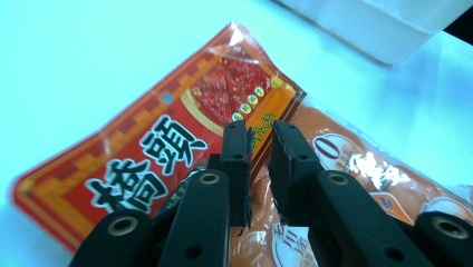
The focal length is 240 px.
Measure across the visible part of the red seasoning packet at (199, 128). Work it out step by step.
True span ~ 17.9 cm
Edge pixels: (53, 235), (278, 71)
Span in pixels = sqrt((278 - 53)**2 + (235 - 71)**2) = 278 px
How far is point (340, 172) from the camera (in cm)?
7.6
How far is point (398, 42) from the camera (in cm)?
25.0
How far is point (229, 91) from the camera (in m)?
0.176
